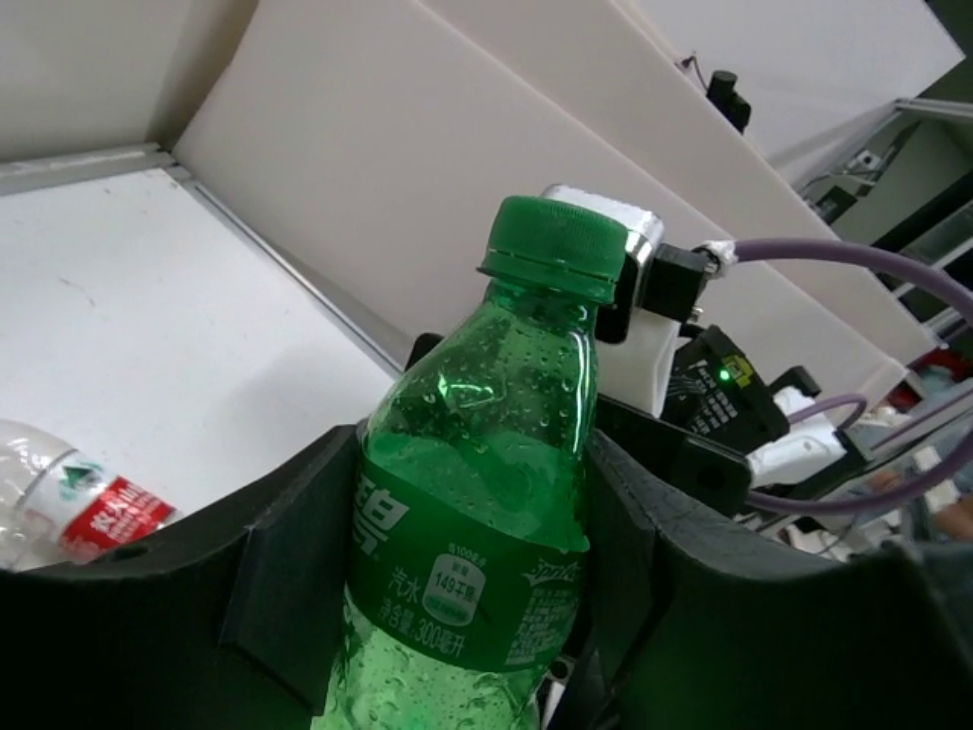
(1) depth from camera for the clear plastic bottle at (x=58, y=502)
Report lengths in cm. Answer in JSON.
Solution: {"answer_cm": 43.4}
